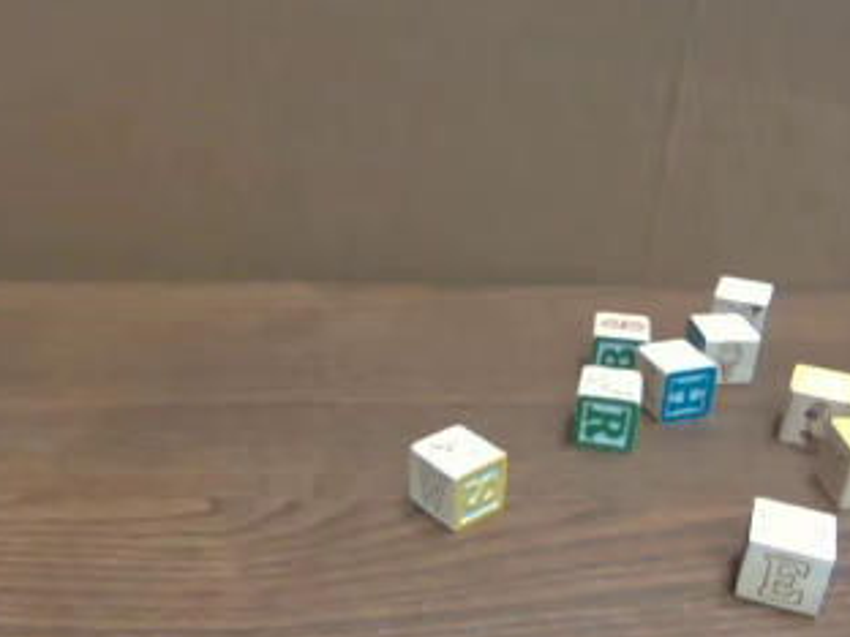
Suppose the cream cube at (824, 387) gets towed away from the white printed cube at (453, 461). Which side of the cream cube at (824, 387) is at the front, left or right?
Right.
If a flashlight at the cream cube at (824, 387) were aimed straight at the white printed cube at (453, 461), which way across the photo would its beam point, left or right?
Left.
